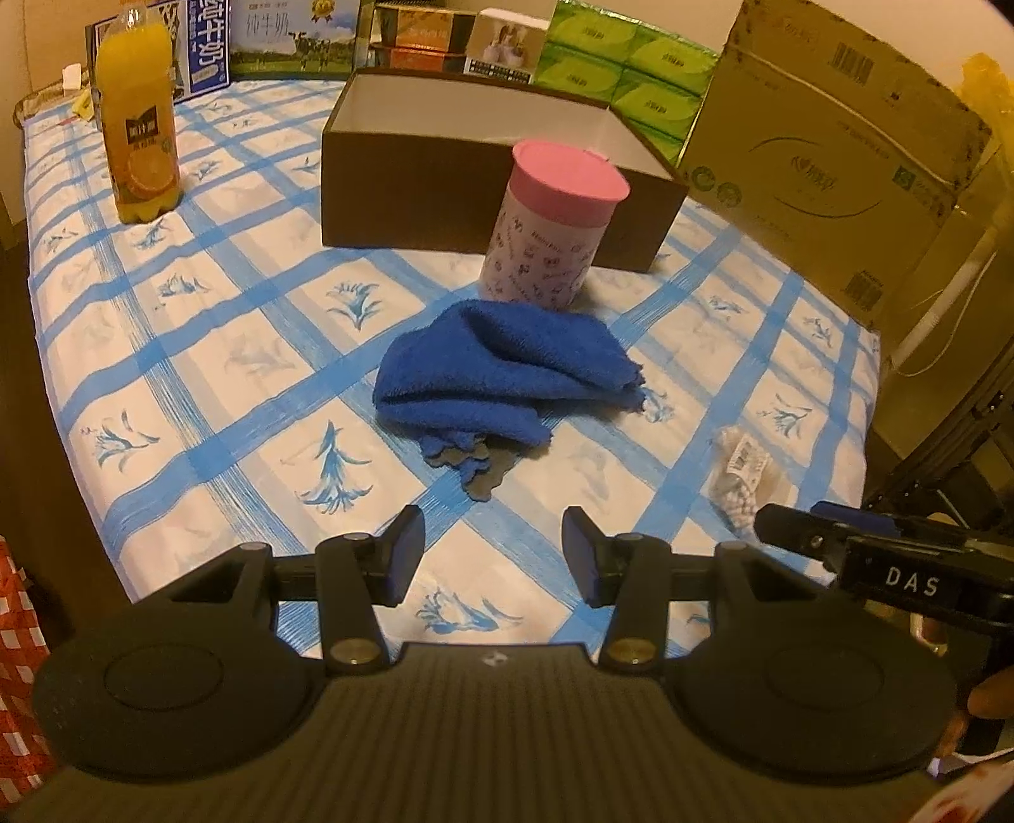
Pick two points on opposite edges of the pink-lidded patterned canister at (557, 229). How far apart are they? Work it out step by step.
Physical size ≈ 8.1 cm
Edge pixels: (497, 214), (600, 241)
Size in pixels = sqrt((600 - 497)^2 + (241 - 214)^2) = 106 px
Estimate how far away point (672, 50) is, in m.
0.525
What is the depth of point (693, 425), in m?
0.364
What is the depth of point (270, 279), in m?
0.367
